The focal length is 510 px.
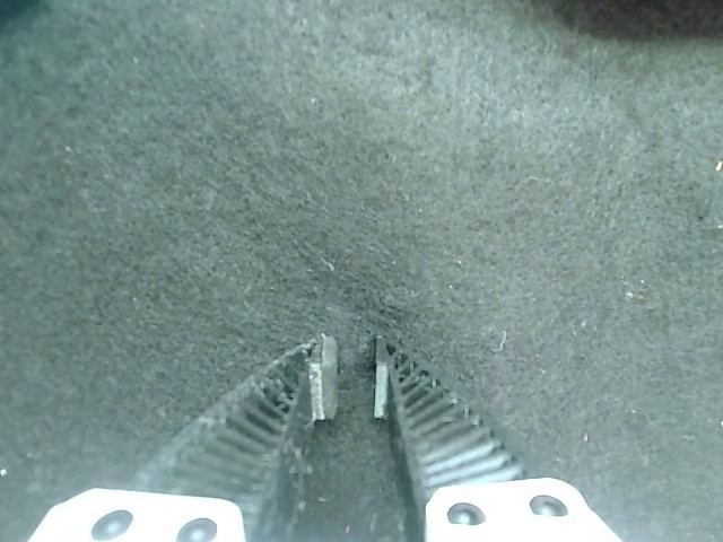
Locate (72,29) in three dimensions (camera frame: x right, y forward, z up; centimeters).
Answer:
(-7.1, 12.9, 5.8)

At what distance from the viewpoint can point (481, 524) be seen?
0.08m

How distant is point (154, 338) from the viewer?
137 millimetres

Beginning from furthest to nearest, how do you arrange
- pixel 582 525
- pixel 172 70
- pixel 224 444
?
pixel 172 70
pixel 224 444
pixel 582 525

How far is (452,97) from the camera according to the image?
0.433ft

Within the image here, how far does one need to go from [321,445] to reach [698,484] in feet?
0.35

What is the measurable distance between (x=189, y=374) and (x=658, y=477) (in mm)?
132

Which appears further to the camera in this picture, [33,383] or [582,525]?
[33,383]

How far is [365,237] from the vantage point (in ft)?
0.44

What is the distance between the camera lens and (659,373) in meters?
0.14

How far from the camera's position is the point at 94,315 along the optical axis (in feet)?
0.45

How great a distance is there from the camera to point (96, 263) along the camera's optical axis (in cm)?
13.5

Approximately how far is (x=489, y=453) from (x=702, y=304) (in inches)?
3.24

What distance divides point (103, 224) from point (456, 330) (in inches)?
3.83

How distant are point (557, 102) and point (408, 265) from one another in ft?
0.19

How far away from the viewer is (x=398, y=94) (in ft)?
0.43

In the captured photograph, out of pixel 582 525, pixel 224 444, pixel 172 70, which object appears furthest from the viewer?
pixel 172 70

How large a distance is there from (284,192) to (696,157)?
0.357 ft

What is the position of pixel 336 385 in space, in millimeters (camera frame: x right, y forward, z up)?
(-5, 137, -33)

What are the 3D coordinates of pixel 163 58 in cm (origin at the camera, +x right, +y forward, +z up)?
(-4.8, 13.0, 5.2)

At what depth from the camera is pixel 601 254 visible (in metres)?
0.14

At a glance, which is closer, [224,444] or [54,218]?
[224,444]
